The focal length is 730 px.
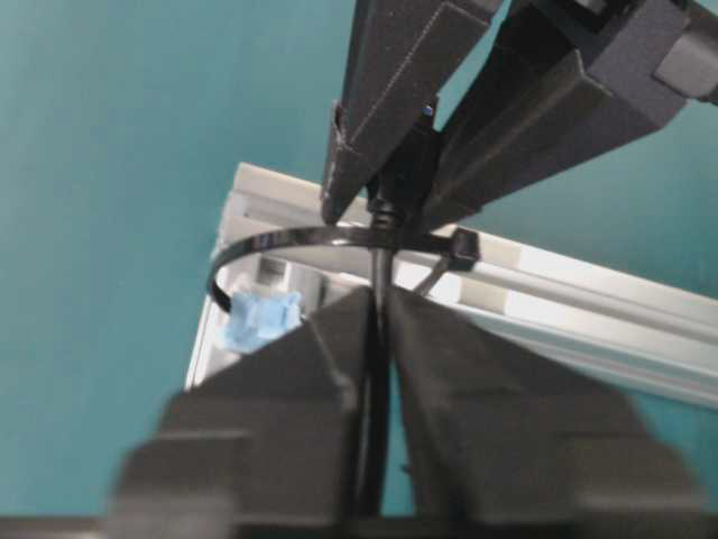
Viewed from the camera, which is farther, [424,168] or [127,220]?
[127,220]

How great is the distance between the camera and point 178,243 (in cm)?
22.5

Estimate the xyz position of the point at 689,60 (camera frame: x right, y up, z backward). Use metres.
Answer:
(0.050, 0.033, -0.108)

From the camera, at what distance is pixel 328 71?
26.8 centimetres

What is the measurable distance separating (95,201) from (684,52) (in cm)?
17.1

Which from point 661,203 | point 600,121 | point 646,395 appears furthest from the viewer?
point 661,203

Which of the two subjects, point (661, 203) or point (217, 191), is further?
point (661, 203)

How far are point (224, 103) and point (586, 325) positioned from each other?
140 millimetres

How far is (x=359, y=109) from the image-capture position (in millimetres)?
124

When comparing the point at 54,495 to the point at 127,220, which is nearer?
the point at 54,495

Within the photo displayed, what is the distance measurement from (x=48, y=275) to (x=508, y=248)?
137mm

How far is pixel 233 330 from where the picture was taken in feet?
0.607

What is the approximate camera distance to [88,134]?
0.749 feet

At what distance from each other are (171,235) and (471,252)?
0.104 meters

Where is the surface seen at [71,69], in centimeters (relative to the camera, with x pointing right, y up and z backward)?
(-9.2, 6.8, -23.5)

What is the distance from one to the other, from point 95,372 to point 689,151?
260mm

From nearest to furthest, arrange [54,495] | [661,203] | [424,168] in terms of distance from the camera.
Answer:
1. [424,168]
2. [54,495]
3. [661,203]

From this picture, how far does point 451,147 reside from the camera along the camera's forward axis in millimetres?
151

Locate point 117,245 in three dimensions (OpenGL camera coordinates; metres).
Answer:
(-0.071, 0.010, -0.218)

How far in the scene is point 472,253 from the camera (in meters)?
0.161

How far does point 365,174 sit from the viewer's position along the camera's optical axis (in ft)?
0.460

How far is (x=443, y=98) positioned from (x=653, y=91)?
0.175 m

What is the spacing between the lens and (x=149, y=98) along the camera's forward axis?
240 millimetres
